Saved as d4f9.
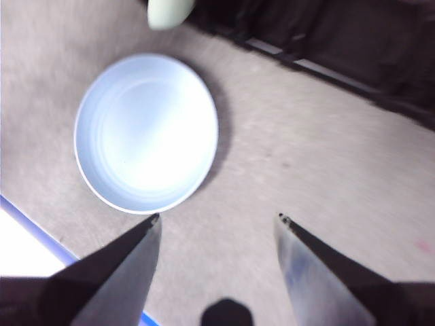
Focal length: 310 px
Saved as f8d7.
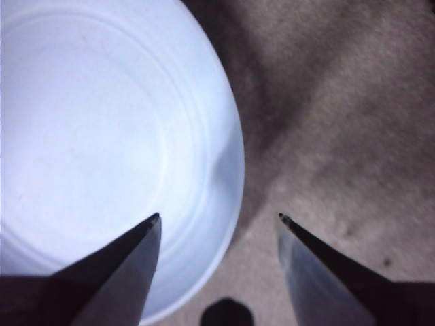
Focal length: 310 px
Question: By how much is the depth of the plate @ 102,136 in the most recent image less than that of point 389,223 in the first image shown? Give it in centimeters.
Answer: 15.6 cm

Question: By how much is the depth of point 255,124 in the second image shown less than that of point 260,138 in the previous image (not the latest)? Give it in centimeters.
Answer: 21.2 cm

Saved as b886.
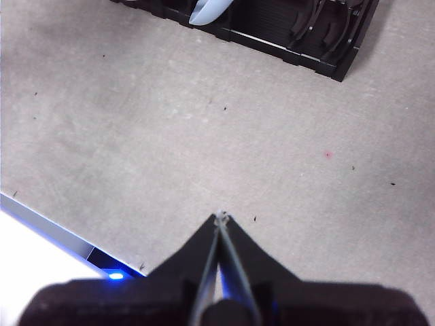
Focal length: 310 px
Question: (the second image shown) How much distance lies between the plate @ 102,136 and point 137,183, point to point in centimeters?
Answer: 3.2 cm

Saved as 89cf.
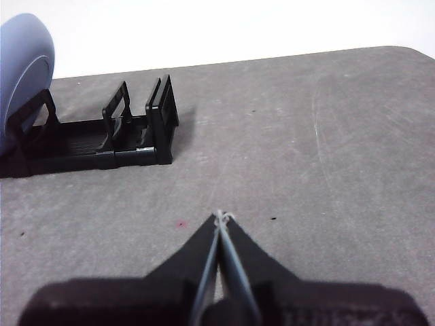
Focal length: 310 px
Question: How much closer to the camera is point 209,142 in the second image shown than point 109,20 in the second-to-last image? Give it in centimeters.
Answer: 34.6 cm

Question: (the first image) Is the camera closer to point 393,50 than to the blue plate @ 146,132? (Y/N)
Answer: Y

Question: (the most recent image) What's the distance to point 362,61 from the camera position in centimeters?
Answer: 63.3 cm

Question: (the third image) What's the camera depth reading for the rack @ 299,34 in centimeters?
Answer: 43.9 cm

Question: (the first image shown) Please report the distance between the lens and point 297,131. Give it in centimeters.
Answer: 35.5 cm

